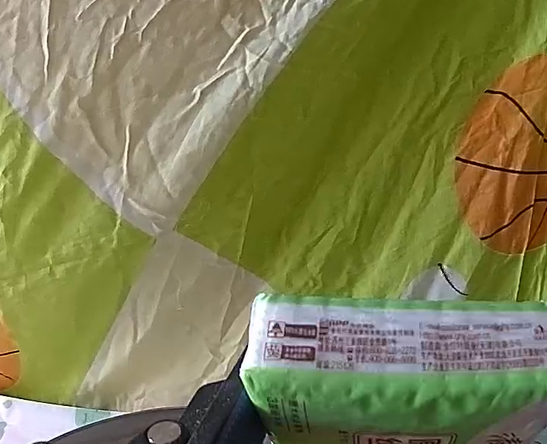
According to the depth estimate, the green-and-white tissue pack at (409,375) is eight centimetres from the camera.
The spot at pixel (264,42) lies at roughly thirty-two centimetres from the camera.
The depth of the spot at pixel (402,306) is nine centimetres.
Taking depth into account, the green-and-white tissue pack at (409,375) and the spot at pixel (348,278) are twenty-nine centimetres apart.
